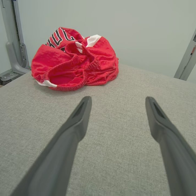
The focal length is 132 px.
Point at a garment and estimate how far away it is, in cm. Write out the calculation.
Location: (75, 64)
Edge pixels: (36, 53), (118, 72)
Size in pixels = √((118 − 36)² + (72 − 53)²) = 84 px
Physical size ≈ 20.4 cm
Depth = focal length × physical size / size in pixels = 132 × 20.4 / 84 = 32.1 cm
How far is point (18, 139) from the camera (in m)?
0.193
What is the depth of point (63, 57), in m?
0.312
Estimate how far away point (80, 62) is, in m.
0.329
